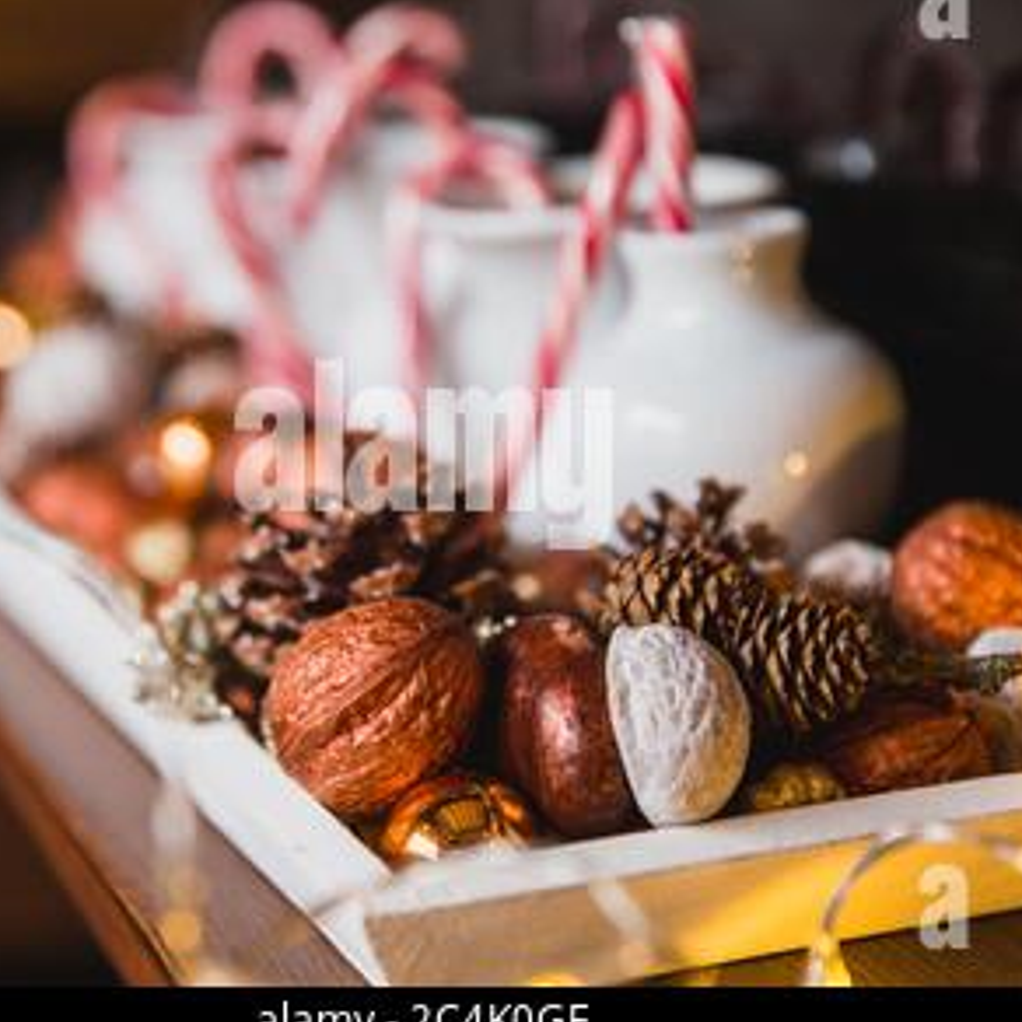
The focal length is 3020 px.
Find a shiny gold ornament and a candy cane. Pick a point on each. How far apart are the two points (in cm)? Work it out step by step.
Shiny gold ornament: at (453, 817), depth ≈ 45.4 cm
Candy cane: at (579, 271), depth ≈ 58.0 cm
Gap in the image plane ≈ 9.5 cm
Depth gap = 58.0 - 45.4 = 12.6 cm
Total distance = √(gap in the image plane² + depth gap²) = √(9.5² + 12.6²) = 15.8 cm
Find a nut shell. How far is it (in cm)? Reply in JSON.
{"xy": [561, 726], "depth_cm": 45.7}
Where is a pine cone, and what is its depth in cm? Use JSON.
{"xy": [778, 638], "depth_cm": 46.7}
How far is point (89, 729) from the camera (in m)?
0.546
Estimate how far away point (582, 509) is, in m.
0.570
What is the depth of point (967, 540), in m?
0.510
